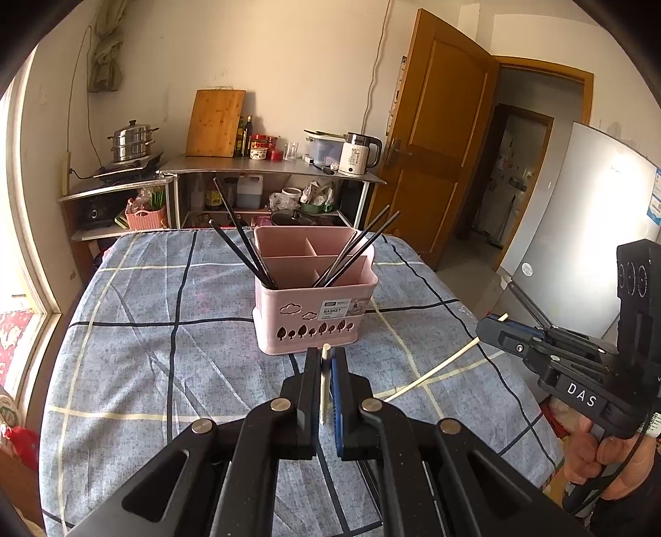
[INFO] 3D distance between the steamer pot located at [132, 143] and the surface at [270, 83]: 88 cm
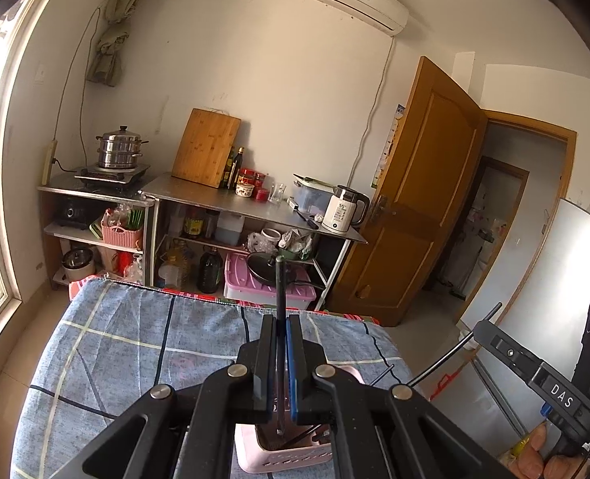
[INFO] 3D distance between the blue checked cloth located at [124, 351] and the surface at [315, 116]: 156 cm
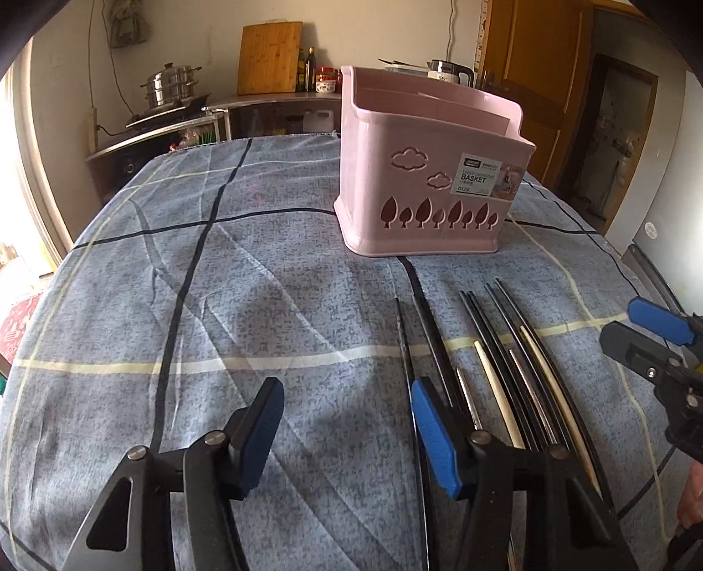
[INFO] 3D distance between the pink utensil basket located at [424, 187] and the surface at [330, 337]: 12 cm
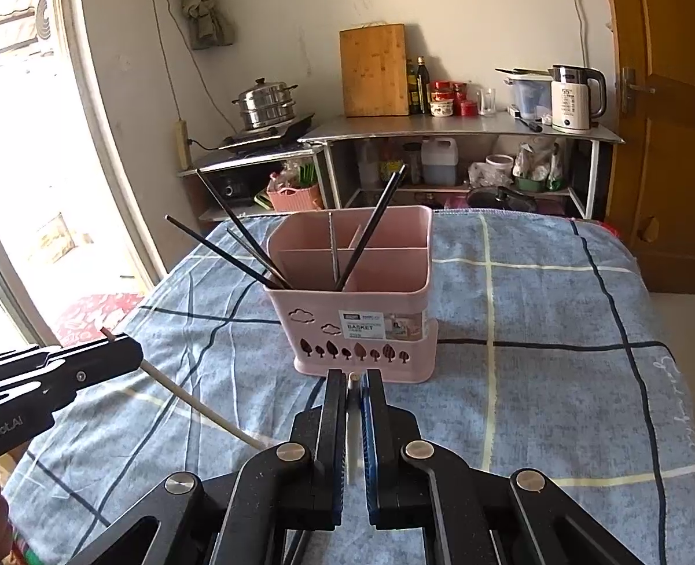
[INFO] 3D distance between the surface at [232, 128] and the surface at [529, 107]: 151 cm
